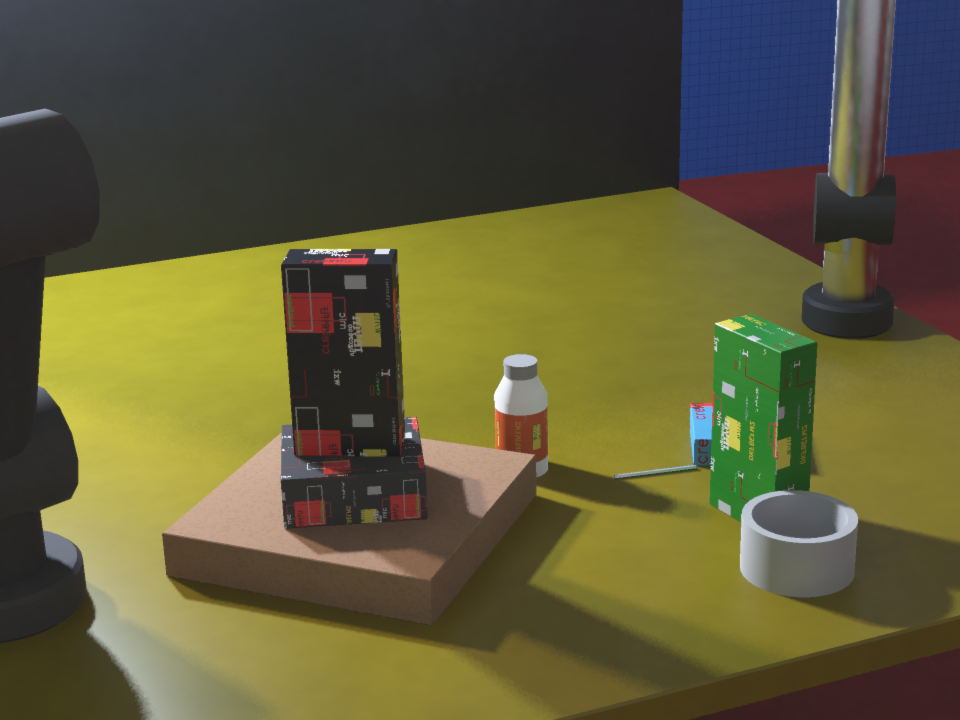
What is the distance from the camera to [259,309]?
1.98 m

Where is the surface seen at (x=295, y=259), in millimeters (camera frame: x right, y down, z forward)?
(-146, -79, 1363)

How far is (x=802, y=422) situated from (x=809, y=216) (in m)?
2.91

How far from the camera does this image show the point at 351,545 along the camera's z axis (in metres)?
1.36

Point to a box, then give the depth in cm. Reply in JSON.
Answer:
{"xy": [356, 554], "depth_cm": 134.9}

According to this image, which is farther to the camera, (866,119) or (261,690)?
(866,119)

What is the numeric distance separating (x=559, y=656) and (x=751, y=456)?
0.881 feet

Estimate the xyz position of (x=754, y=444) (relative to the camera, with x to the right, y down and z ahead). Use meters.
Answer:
(0.228, 0.070, 1.428)

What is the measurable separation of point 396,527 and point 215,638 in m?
0.17

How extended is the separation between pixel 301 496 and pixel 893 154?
3.64m

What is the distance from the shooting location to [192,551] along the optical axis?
138.5cm

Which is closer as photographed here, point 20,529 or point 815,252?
point 20,529

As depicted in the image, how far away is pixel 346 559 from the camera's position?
4.402 ft

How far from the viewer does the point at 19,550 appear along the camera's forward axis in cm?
132.2

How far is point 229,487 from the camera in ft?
4.80

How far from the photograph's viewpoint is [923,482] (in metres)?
1.53

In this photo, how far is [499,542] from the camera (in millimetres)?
1446

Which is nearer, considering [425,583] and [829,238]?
[425,583]
